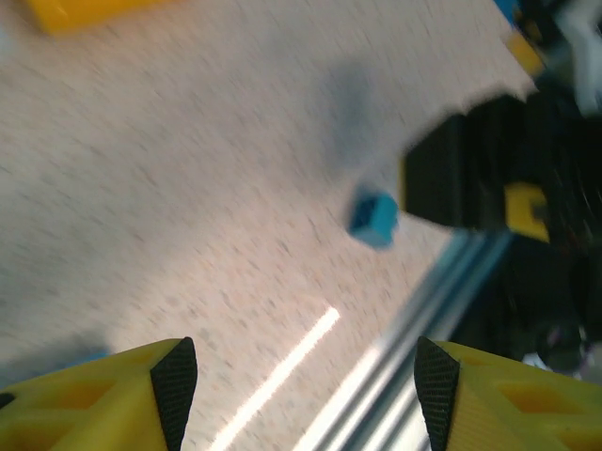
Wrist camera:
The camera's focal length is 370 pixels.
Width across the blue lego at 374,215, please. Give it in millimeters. 35 mm
